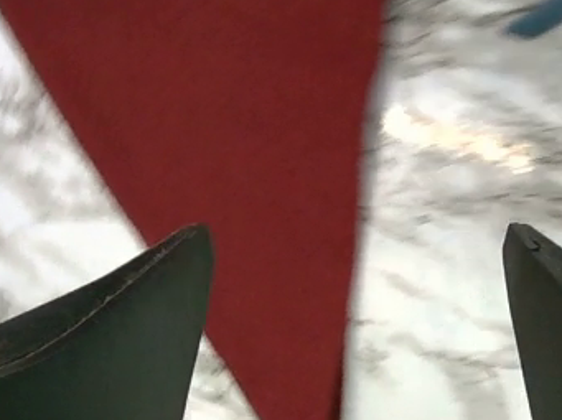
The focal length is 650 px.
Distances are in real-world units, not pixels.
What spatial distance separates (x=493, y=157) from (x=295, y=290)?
11.0cm

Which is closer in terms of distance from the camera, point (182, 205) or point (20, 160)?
point (182, 205)

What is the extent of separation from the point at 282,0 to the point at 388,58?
0.047 metres

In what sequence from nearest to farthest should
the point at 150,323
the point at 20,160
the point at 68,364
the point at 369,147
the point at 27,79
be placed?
1. the point at 68,364
2. the point at 150,323
3. the point at 369,147
4. the point at 27,79
5. the point at 20,160

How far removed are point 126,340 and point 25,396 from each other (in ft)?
0.091

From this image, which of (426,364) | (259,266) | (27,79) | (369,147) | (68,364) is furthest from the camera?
(27,79)

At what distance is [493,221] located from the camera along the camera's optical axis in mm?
232

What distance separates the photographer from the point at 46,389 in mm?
83

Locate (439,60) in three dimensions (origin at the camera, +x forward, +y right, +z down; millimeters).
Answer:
(222, 56, -53)

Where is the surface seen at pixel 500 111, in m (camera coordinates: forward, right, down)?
(0.216, 0.076, -0.034)

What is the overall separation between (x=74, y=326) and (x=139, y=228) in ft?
0.779

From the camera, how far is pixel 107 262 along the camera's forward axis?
13.96 inches

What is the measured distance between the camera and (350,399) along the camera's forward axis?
11.83 inches

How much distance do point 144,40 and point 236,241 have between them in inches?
3.81

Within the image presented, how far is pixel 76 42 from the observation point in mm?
308

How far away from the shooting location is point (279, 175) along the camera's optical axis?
0.900 ft

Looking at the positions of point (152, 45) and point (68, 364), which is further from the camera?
point (152, 45)

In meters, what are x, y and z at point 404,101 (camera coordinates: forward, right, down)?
(0.234, 0.046, -0.040)

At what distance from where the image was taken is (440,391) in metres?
0.273

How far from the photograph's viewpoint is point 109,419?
0.332 feet

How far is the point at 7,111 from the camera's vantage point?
354 mm

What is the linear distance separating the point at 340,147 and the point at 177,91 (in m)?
0.080
